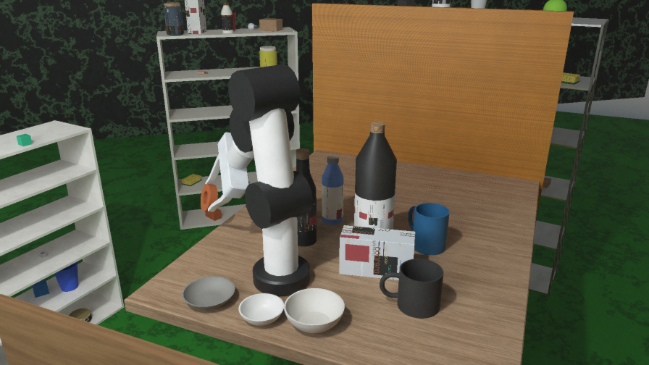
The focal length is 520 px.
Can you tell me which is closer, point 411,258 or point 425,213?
point 411,258

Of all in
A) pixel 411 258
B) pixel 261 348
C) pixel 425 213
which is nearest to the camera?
pixel 261 348

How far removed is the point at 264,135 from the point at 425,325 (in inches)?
18.21

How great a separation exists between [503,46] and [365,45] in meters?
0.416

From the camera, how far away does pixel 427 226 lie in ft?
3.849

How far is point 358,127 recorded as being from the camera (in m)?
1.766

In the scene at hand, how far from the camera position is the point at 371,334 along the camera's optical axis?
94.8 centimetres

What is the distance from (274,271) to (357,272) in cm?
18.2

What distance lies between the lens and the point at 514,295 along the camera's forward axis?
1057 mm

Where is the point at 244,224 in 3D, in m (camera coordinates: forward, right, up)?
(1.342, -0.206, -0.107)

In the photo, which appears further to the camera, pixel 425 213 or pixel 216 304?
pixel 425 213

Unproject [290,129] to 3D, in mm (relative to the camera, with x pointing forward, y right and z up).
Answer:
(1068, -69, 108)

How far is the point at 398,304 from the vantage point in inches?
40.18

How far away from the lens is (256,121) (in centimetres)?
95.7

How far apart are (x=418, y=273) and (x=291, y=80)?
45.3 cm

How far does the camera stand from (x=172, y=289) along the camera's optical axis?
107.7 cm

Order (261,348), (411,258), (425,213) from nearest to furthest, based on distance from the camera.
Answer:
(261,348) < (411,258) < (425,213)

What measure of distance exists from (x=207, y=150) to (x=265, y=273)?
184.1 centimetres

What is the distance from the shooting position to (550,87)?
1490mm

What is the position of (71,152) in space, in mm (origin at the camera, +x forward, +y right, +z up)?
(2015, -979, 116)

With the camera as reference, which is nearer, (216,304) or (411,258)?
(216,304)

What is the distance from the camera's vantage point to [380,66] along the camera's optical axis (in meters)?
1.660

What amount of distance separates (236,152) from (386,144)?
31.9 centimetres
